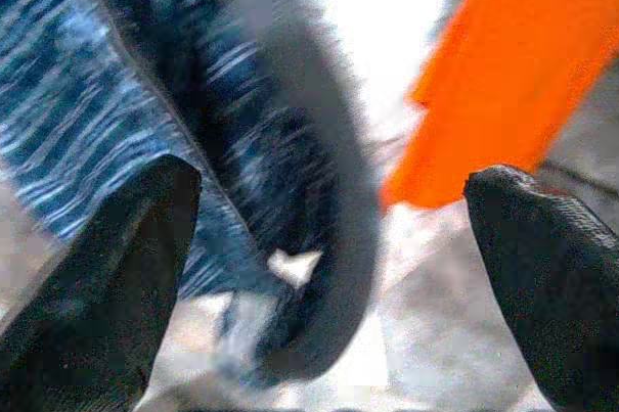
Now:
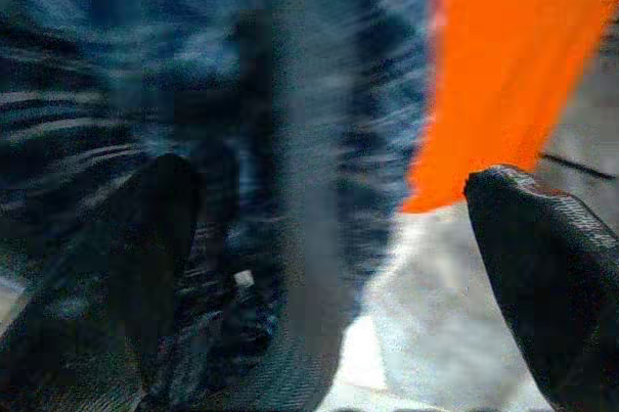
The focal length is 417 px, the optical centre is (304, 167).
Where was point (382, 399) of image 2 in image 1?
[382, 399]
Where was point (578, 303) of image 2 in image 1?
on the gripper
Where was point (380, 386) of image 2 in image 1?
[381, 387]
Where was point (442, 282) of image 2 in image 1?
[448, 288]
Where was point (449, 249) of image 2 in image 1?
[457, 256]
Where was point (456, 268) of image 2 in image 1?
[463, 275]
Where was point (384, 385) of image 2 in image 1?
[386, 386]
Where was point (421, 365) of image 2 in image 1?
[424, 368]
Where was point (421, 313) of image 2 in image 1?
[426, 317]
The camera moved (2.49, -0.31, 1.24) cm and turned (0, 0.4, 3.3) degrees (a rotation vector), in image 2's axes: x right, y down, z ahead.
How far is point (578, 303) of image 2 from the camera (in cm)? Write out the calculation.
Match in image 1: it moves with the camera, so can't triangulate
Depth by eye ≈ 6.3 cm
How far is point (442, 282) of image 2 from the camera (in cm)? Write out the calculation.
Match in image 1: (448, 288)
Lens distortion: small
Corrected for the turn = (448, 288) rotated by (0, -0.4, -3.3) degrees = (451, 279)
Shift in x = 451 − 442 = 9 px, too small to triangulate
Depth by eye ≈ 86.4 cm
